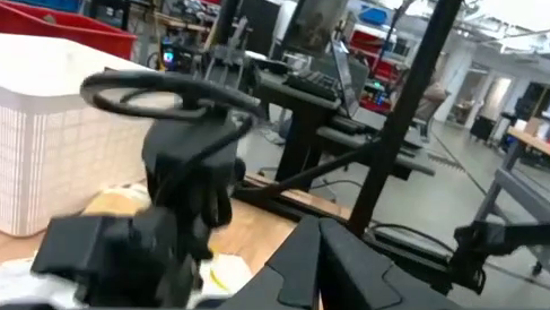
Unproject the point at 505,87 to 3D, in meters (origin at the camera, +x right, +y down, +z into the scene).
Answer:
(3.389, -0.986, 5.285)

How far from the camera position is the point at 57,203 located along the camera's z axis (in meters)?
0.546

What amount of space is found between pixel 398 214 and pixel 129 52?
230.4cm

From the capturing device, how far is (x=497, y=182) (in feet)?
8.741

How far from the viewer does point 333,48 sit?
1248 mm

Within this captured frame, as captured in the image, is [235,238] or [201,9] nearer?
[235,238]

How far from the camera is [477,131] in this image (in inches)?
216.04

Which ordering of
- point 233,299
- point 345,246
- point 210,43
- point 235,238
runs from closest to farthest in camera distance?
point 233,299, point 345,246, point 235,238, point 210,43

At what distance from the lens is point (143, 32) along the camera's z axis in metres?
4.632

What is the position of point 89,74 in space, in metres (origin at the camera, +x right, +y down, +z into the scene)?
(-0.398, -0.173, 0.800)

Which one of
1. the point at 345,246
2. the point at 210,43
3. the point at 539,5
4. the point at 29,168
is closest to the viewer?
the point at 345,246

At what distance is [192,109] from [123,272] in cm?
12.7

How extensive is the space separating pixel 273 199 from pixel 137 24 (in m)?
4.407

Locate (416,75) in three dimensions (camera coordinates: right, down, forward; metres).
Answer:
(0.263, -0.148, 0.677)

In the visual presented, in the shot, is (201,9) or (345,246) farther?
(201,9)

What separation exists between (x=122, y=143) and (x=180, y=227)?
41.4 centimetres

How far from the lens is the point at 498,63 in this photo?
17.438ft

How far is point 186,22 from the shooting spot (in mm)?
4862

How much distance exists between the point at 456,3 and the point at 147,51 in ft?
15.254

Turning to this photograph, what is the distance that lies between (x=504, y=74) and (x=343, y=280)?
20.777ft

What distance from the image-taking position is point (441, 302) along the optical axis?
59 millimetres

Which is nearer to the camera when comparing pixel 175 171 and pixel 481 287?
pixel 175 171

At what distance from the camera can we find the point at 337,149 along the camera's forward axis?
3.498 ft
